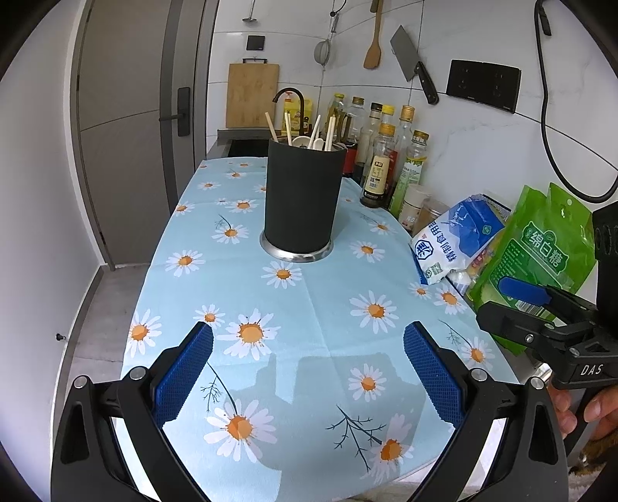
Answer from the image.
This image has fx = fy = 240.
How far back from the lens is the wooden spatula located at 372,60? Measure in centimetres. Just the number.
55.5
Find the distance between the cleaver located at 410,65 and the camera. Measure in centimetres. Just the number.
40.9
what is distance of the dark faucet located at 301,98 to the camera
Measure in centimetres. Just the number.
94.0
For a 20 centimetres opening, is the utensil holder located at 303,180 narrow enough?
Yes
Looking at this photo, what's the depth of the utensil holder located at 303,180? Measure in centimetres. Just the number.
28.4
